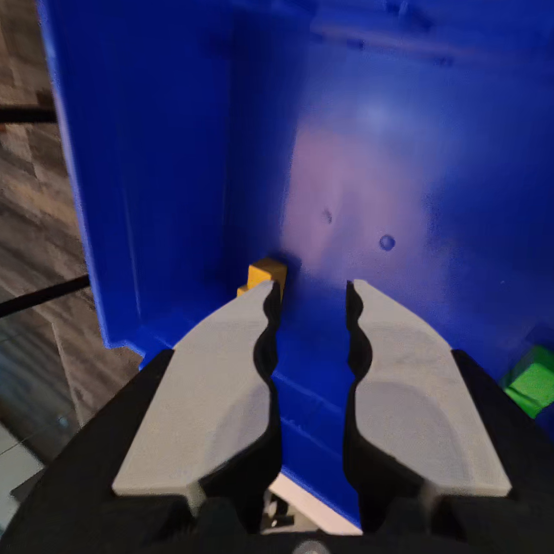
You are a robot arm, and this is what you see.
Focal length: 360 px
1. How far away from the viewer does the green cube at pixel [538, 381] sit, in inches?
6.5 inches
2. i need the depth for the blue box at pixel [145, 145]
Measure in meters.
0.223 meters
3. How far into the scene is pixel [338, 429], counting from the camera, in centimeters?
20.8 centimeters
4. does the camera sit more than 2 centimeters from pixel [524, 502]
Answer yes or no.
Yes
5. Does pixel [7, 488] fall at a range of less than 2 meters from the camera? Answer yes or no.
No
